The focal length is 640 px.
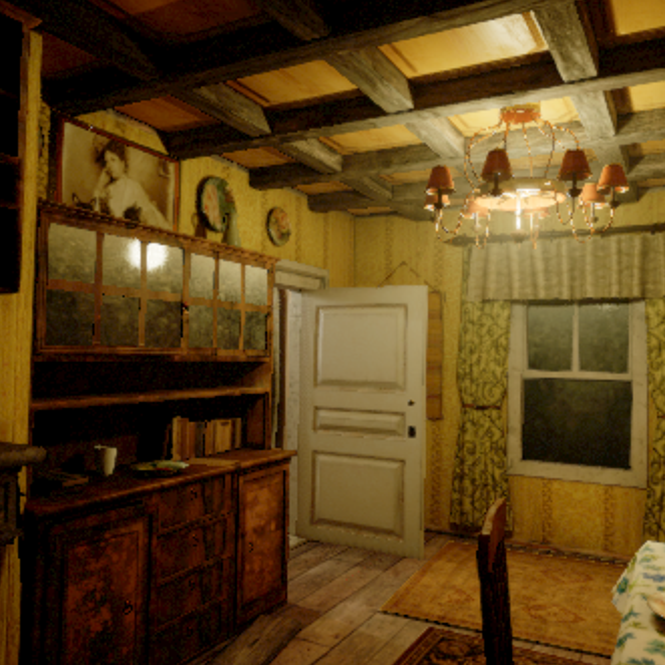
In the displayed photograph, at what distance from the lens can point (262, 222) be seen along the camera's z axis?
4.88m

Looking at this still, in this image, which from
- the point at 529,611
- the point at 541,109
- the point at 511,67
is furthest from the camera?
the point at 529,611

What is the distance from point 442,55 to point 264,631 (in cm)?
309

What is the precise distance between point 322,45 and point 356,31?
0.56ft

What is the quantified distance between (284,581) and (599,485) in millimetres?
2670

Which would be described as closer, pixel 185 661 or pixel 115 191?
pixel 185 661

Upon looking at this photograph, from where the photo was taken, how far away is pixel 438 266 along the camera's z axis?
5.81 meters

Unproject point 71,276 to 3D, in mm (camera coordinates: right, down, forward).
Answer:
(-1140, -246, 2801)

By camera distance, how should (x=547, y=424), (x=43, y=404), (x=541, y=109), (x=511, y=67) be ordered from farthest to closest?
(x=547, y=424)
(x=541, y=109)
(x=511, y=67)
(x=43, y=404)

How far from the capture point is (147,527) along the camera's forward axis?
292cm

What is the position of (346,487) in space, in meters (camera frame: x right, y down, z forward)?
(0.11, 1.25, 5.21)

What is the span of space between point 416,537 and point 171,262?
9.55 ft

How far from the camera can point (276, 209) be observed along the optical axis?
4984 mm

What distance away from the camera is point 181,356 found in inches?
135

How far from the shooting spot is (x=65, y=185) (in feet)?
10.9

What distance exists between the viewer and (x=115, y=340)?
9.83 ft

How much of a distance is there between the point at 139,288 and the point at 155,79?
96 centimetres

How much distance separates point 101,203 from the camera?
3521mm

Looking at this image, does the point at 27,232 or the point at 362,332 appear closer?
the point at 27,232

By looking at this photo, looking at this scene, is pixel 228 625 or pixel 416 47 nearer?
pixel 416 47

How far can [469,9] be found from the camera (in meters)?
2.25

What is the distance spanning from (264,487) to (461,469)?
2.26 m

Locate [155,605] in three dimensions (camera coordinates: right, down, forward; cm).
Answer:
(-85, 130, 308)
